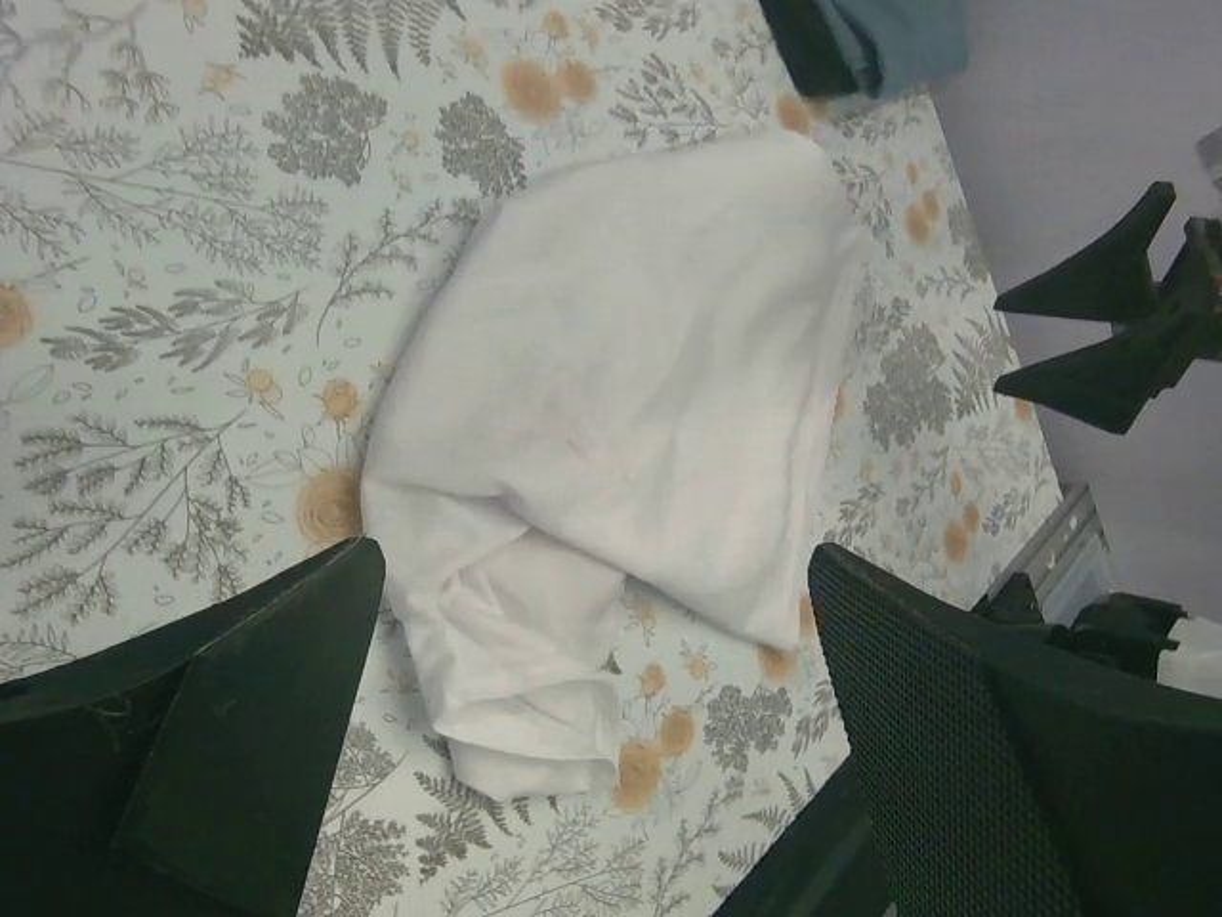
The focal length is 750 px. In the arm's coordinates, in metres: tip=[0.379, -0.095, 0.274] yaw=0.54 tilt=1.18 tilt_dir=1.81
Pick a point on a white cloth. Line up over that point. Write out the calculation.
White cloth: pixel (608, 402)
Where the gripper would land: (281, 592)
Offset right in the picture ≈ 0.177 m
Offset up in the picture ≈ 0.121 m
Picture right, in the arm's axes = (cos(yaw), sin(yaw)) = (cos(0.54), sin(0.54)) = (0.858, 0.514)
Picture up, in the arm's axes = (-sin(yaw), cos(yaw)) = (-0.514, 0.858)
Move = offset right × picture right + offset up × picture up = 0.177 × (0.858, 0.514) + 0.121 × (-0.514, 0.858) = (0.090, 0.195) m
Target = tip + move = (0.379, -0.095) + (0.090, 0.195) = (0.469, 0.100) m
Distance to move = √(0.090² + 0.195²) = 0.215 m
Lined up before moving (within 0.02 m)? 0.215 ≥ 0.02, so no
